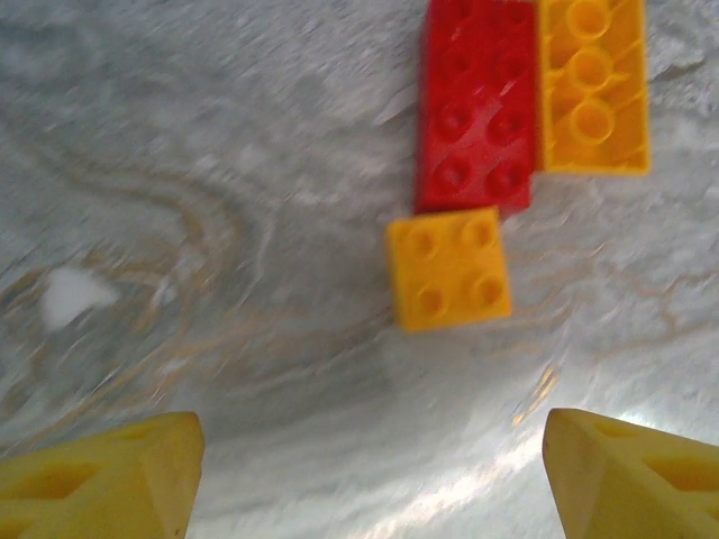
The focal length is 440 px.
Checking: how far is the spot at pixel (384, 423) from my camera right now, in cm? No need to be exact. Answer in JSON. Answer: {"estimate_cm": 14}
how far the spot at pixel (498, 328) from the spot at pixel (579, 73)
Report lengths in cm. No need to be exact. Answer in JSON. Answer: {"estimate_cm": 8}
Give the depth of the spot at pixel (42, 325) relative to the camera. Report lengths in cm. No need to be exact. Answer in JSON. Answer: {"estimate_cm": 13}
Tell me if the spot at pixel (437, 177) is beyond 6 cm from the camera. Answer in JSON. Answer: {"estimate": true}
